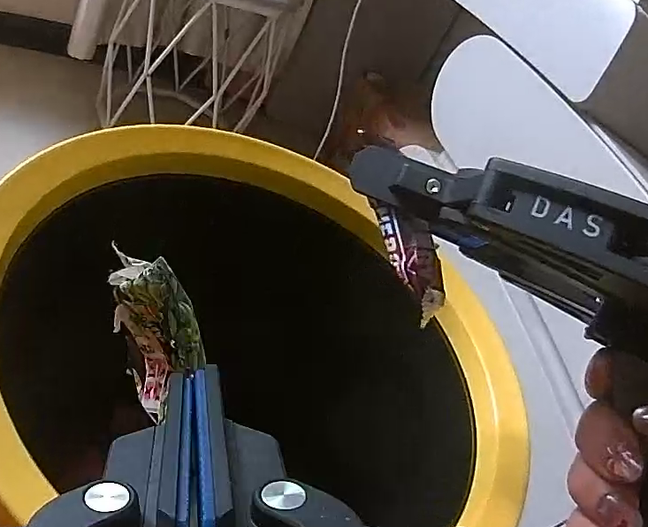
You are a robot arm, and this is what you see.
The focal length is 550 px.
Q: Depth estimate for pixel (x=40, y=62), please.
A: Approx. 1184 mm
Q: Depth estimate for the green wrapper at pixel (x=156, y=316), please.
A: Approx. 139 mm
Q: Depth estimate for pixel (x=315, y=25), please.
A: Approx. 1287 mm
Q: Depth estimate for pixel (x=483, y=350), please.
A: Approx. 280 mm
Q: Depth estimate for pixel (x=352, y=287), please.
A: Approx. 331 mm
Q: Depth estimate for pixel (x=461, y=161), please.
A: Approx. 694 mm
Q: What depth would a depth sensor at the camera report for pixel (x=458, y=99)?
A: Approx. 712 mm
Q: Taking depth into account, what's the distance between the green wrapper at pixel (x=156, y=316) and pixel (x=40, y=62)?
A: Approx. 1346 mm
